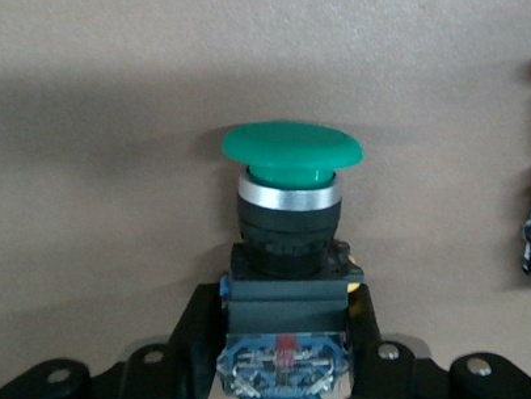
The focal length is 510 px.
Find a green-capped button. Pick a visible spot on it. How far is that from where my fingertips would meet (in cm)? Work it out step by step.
Where the fingertips would meet: pixel (281, 310), depth ~ 16.4 cm
Green-capped button: pixel (290, 155), depth ~ 12.7 cm
Ahead = object depth - fingertip depth = 12.7 - 16.4 = -3.7 cm
Right of the fingertips ~ 0.5 cm
Down from the fingertips ~ -5.2 cm
Total distance = sqrt(ahead**2 + right**2 + down**2) = sqrt((-3.7)**2 + 0.5**2 + (-5.2)**2) = 6.4 cm
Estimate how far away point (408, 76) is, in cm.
15.7
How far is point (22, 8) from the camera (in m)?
0.140
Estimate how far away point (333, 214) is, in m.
0.136
